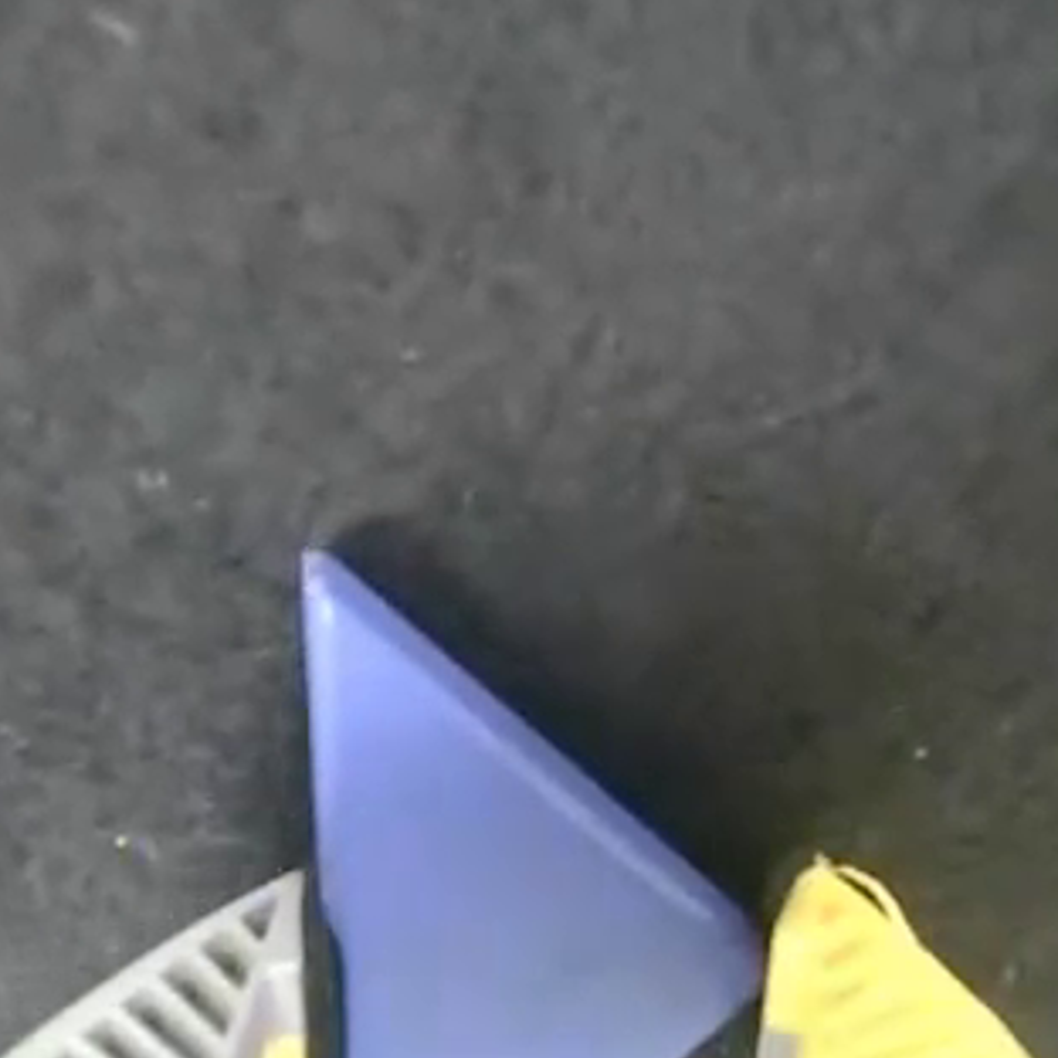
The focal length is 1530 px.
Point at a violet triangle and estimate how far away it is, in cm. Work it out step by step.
Pixel: (476, 876)
Opposite edges: (331, 938), (741, 915)
Span in the image = sqrt((741 - 331)^2 + (938 - 915)^2) = 411 px
Real span ≈ 3.0 cm
Depth = focal length * real span / span in the image = 1530 * 3.0 / 411 = 11.2 cm
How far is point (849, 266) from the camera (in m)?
0.097
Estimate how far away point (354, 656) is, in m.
0.105
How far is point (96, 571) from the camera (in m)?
0.106
